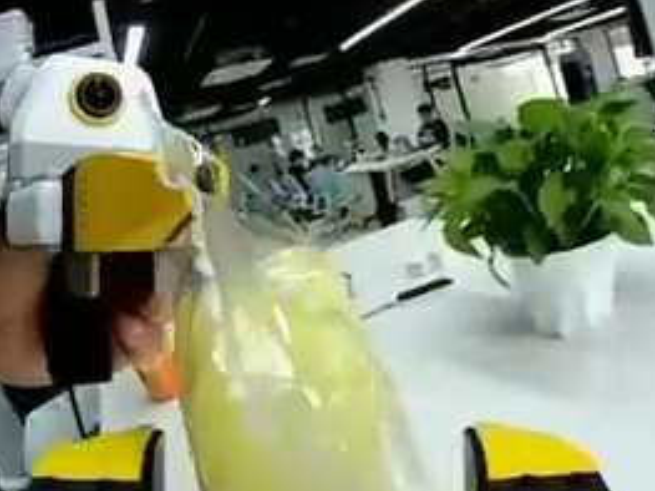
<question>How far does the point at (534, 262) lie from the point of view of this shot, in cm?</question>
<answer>63.6 cm.</answer>
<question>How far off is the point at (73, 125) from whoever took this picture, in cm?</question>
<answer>20.4 cm.</answer>
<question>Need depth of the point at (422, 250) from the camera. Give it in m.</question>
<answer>1.381 m.</answer>
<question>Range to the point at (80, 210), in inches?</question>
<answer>5.2 in.</answer>
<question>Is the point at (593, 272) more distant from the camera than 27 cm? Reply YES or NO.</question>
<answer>YES.</answer>
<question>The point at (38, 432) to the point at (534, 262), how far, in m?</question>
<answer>1.137 m.</answer>
